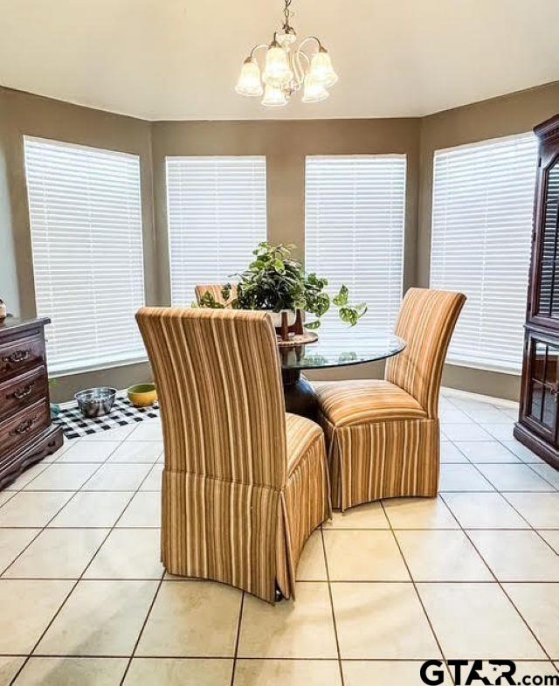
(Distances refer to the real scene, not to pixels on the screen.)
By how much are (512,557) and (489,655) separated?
1.88 feet

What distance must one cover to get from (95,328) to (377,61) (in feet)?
9.95

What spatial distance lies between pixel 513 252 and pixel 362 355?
220cm

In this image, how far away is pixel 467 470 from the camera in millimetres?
2699

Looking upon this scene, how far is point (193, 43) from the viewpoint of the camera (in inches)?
124

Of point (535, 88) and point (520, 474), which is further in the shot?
point (535, 88)

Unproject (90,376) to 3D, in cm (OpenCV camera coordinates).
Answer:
(-160, 28, 392)

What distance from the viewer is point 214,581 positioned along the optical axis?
176cm

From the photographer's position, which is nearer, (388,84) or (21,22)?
(21,22)

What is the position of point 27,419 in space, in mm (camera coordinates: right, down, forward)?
(-1465, 442, 2691)

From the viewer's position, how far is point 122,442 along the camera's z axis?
3.13 metres

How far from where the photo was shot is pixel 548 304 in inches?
111

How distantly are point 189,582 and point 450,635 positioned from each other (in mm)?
939

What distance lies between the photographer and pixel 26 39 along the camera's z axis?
288 cm

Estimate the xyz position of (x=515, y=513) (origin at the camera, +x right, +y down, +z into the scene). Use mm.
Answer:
(1141, 823, 2236)

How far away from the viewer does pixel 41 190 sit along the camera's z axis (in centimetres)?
353

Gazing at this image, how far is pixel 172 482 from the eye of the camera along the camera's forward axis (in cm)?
173

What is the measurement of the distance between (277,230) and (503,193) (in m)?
1.86

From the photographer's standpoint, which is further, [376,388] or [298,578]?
[376,388]

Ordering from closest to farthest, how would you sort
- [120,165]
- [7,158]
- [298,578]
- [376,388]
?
[298,578], [376,388], [7,158], [120,165]

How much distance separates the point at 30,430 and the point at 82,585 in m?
1.27

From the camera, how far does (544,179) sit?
9.31 ft

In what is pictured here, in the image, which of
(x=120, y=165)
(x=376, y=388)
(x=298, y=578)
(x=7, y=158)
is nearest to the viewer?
(x=298, y=578)
